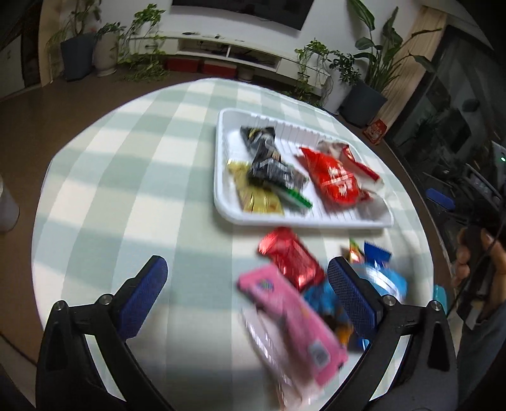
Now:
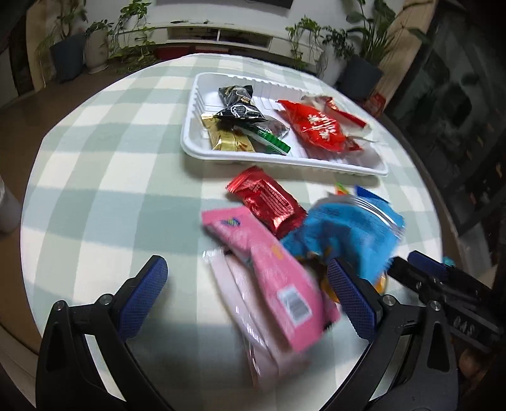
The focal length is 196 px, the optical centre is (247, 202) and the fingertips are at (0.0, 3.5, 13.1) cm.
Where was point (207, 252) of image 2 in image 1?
[242, 310]
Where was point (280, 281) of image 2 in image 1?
[309, 337]
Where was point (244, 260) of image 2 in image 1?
[277, 318]
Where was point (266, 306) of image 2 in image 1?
[293, 354]
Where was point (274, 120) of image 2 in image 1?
[297, 173]
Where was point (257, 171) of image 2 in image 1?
[285, 233]
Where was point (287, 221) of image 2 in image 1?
[309, 280]
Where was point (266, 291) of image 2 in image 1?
[297, 346]
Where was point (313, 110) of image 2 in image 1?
[332, 160]
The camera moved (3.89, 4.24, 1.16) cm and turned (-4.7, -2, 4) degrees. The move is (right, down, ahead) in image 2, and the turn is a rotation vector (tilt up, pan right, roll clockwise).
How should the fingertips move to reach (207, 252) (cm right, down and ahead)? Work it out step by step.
In image 1: (242, 310)
Lens distortion: large, but it has little effect on this depth
With the camera's turn undone = (242, 310) rotated by (4.7, 2, -4) degrees = (256, 290)
Shift in x = 256 − 207 = 49 px
Pixels from centre = 256 − 247 = 9 px
Depth = (focal length × move right − pixels from centre × move ahead) ÷ shift = (196 × 3.89 − 9 × 1.16) ÷ 49 = (762.44 − 10.44) ÷ 49 = 752 ÷ 49 = 15.3 cm
Right of the camera = (x − centre x) × depth ÷ focal length = (207 − 247) × 15.3 ÷ 196 = -3.1 cm
Down from the camera = (y − centre y) × depth ÷ focal length = (252 − 202) × 15.3 ÷ 196 = 3.9 cm
From the fingertips = (right, down, depth) − fingertips = (-3.1, 3.9, 15.3) − (0.0, 3.5, 13.1) = (-3.1, 0.4, 2.2) cm
Is that point where the fingertips would close? no
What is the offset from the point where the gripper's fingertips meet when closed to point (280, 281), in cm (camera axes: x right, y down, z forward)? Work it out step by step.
In image 1: (309, 337)
Lens distortion: too large to triangulate
Depth ≈ 11.7 cm
Right of the camera ≈ 2.1 cm
Down from the camera ≈ 5.0 cm
From the fingertips = (right, down, depth) − fingertips = (2.1, 5.0, 11.7) − (0.0, 3.5, 13.1) = (2.1, 1.5, -1.4) cm
Is that point where the fingertips would close? maybe
